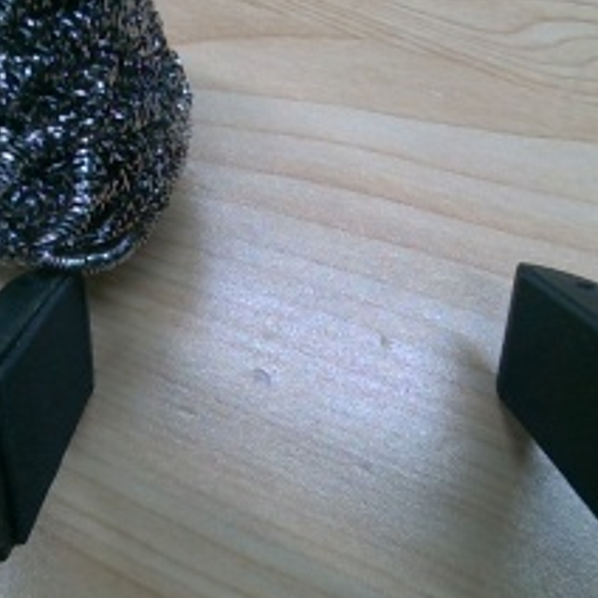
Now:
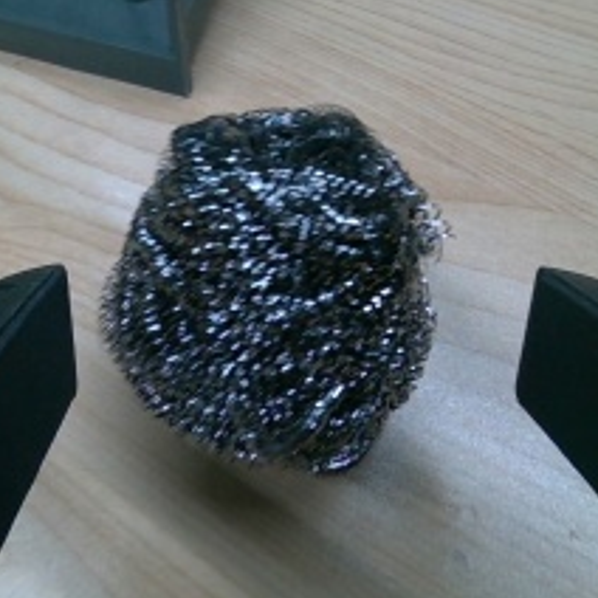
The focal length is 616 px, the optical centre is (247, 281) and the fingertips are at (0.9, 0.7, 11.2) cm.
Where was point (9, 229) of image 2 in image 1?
out of view
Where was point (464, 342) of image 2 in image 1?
[264, 166]
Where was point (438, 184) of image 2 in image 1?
[241, 23]
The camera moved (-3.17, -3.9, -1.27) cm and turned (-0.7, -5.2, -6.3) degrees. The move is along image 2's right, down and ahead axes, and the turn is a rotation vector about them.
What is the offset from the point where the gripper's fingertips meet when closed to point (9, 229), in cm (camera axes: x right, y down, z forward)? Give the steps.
In image 1: out of view, so can't triangulate
Estimated depth ≈ 15.9 cm
Right of the camera = (x − centre x) × depth ÷ focal length = (9 − 247) × 15.9 ÷ 616 = -6.1 cm
Down from the camera = (y − centre y) × depth ÷ focal length = (229 − 281) × 15.9 ÷ 616 = -1.3 cm
Offset = (right, down, depth) − fingertips = (-6.1, -1.3, 15.9) − (0.9, 0.7, 11.2) = (-7.0, -2.0, 4.7) cm
If I closed now, would that point be between the fingertips? no
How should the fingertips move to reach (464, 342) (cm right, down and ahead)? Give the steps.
In image 1: (264, 166)
Lens distortion: small
Without the rotation = (264, 166) rotated by (0.7, 5.2, 6.3) degrees = (333, 163)
Shift in y = 163 − 342 = -179 px
Pixels from centre = 163 − 281 = -118 px
Depth = (focal length × move down − pixels from centre × move ahead) ÷ shift = (616 × (-3.9) − (-118) × (-1.27)) ÷ (-179) = (-2402.4 − 149.86) ÷ (-179) = -2552.26 ÷ (-179) = 14.3 cm
Right of the camera = (x − centre x) × depth ÷ focal length = (464 − 247) × 14.3 ÷ 616 = 5.0 cm
Down from the camera = (y − centre y) × depth ÷ focal length = (342 − 281) × 14.3 ÷ 616 = 1.4 cm
Offset = (right, down, depth) − fingertips = (5.0, 1.4, 14.3) − (0.9, 0.7, 11.2) = (4.1, 0.7, 3.1) cm
If I closed now, would that point be between the fingertips? no
